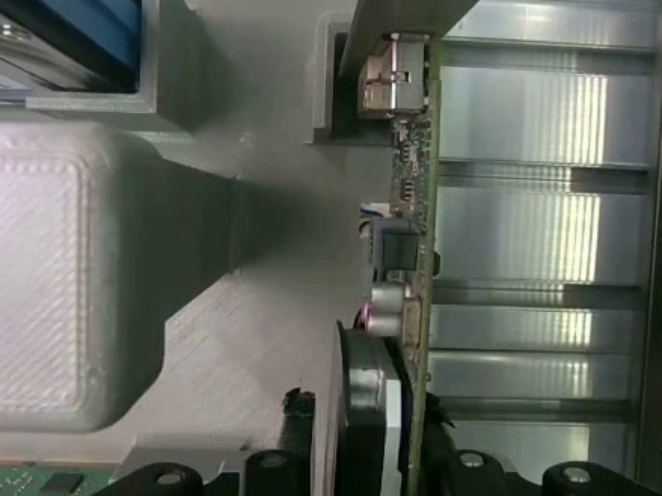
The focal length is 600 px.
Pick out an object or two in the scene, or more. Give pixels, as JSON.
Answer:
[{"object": "gpu", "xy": [409, 183]}]

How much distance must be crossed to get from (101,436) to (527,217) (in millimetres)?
158

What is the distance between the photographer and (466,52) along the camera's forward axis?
19.4 centimetres

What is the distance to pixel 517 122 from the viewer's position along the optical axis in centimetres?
19.5

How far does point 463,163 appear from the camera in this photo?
0.197m

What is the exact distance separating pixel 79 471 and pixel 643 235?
0.651ft

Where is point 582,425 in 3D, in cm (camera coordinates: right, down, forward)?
(8.7, 6.1, 20.4)

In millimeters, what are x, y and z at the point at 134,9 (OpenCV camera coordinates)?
(-49, -59, 146)

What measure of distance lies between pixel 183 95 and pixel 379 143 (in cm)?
6.2

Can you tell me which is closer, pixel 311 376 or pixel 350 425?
pixel 350 425

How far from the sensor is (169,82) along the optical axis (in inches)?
6.26

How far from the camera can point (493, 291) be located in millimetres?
200

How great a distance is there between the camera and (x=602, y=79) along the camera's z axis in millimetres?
194

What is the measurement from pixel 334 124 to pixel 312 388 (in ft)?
0.288

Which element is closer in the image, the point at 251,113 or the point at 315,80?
the point at 315,80

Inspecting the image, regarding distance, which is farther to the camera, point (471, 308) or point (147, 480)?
point (471, 308)

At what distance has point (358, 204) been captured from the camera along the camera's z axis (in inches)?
7.56

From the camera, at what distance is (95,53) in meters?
0.129
